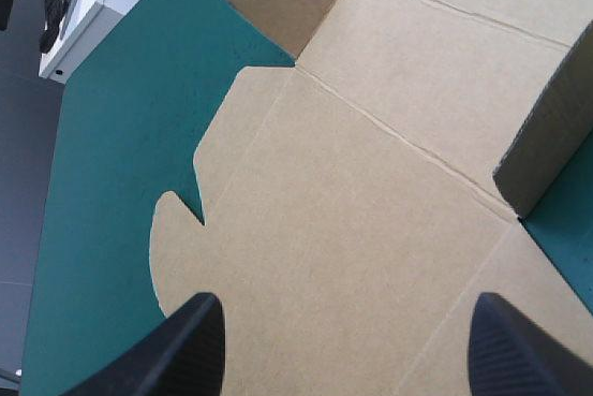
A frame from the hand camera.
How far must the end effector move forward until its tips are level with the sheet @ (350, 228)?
The sheet @ (350, 228): 259 mm.

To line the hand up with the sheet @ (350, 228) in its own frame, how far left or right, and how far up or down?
Go 7 mm to the right and 94 mm down.

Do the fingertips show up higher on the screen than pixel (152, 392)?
Yes.

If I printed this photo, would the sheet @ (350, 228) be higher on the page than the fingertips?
Yes.

